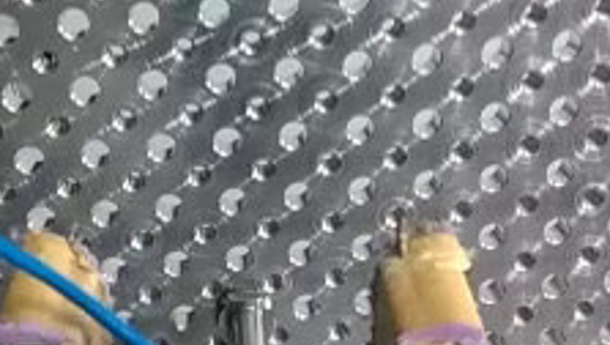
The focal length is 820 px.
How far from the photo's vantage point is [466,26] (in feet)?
0.782

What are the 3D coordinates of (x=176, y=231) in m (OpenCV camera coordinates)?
(-0.040, 0.018, 0.253)

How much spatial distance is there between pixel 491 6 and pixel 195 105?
0.088 m

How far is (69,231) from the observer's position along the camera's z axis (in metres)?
0.250

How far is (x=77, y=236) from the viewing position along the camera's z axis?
252mm

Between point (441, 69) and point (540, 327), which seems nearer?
point (441, 69)

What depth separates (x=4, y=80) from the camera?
9.02 inches

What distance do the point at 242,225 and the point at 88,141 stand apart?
0.176ft

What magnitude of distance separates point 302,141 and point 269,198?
0.021 meters

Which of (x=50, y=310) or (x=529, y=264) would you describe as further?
(x=529, y=264)

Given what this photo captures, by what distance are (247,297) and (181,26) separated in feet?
0.292

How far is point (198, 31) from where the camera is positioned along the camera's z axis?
0.753ft

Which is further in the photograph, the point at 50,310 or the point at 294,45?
the point at 294,45

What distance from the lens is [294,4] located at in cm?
22.9

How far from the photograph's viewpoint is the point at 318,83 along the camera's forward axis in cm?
23.9

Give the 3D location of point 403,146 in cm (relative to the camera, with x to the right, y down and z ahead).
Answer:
(2.9, -0.8, 25.0)

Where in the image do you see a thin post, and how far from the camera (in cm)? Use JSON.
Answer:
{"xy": [242, 318], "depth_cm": 25.7}

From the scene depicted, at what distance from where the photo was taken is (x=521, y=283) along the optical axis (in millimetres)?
273
